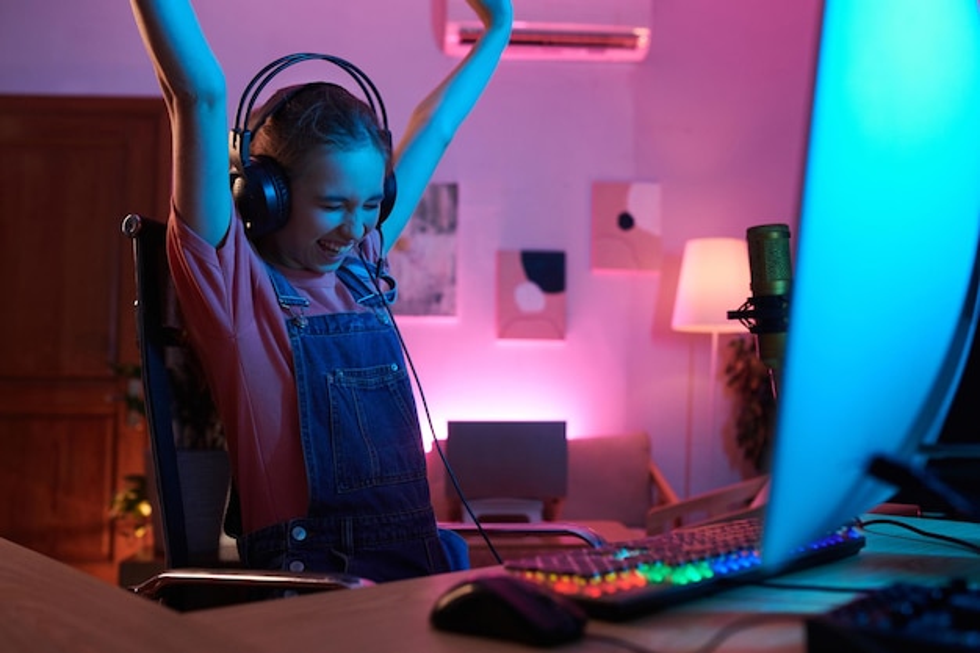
Operator: Which one is closer to the lens, the computer mouse or the condenser microphone, in this image?
A) the computer mouse
B) the condenser microphone
Robot: A
Operator: Estimate the camera's range to the headphone headband at (x=270, y=174).
A) 178 centimeters
B) 305 centimeters
Robot: A
Operator: Is the rgb backlit keyboard less than 180 centimeters away from where the picture was taken?
A) Yes
B) No
Robot: A
Operator: What is the distance between the camera and point (x=257, y=141)?
A) 539 centimeters
B) 110 centimeters
C) 187 centimeters
D) 318 centimeters
Robot: C
Operator: Tell me the distance between the camera and point (x=805, y=276).
A) 57 centimeters
B) 104 centimeters
Robot: B
Operator: Find the distance between point (x=813, y=390) and the camera.
A) 177 centimeters
B) 106 centimeters
C) 64 centimeters
Robot: B
Operator: What's the depth to point (x=381, y=526)?
A) 91 centimeters
B) 319 centimeters
C) 170 centimeters
D) 49 centimeters
Robot: C
